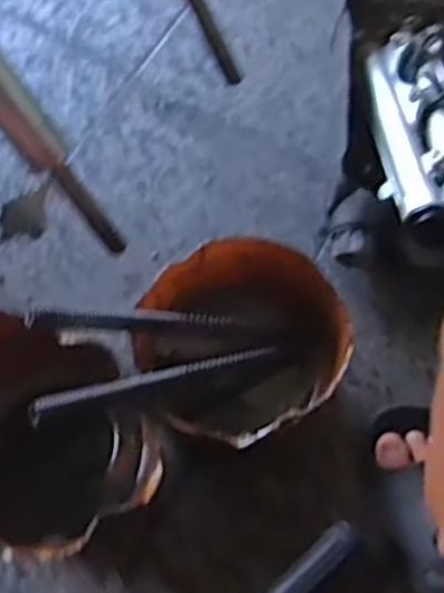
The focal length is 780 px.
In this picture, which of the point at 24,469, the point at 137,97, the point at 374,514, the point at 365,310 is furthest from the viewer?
the point at 137,97

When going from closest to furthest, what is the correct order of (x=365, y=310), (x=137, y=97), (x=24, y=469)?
(x=24, y=469), (x=365, y=310), (x=137, y=97)

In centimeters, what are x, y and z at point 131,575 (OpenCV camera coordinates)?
(-8.1, 24.7, 71.9)

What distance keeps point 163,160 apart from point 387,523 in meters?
0.438

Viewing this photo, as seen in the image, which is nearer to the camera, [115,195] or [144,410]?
[144,410]

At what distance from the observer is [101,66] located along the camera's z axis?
908 millimetres

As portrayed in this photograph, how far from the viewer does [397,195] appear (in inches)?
30.08

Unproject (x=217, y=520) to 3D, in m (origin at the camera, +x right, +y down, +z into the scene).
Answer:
(-0.005, 0.203, 0.733)

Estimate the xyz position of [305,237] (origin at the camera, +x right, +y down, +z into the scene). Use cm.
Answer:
(9.1, -6.5, 84.8)

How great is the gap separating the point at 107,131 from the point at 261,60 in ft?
0.675

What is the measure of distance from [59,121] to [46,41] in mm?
118

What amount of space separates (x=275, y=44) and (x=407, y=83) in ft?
0.592

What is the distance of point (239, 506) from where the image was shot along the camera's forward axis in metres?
0.746

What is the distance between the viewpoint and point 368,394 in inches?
30.89

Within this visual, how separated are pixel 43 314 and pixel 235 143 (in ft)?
1.130

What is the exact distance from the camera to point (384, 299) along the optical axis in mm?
788

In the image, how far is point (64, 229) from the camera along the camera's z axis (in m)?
0.834

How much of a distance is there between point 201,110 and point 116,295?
9.82 inches

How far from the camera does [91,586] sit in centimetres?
71.5

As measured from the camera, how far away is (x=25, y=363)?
694 millimetres

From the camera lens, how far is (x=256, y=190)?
2.809 feet

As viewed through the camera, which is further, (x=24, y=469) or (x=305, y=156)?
(x=305, y=156)

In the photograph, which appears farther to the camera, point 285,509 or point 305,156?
point 305,156
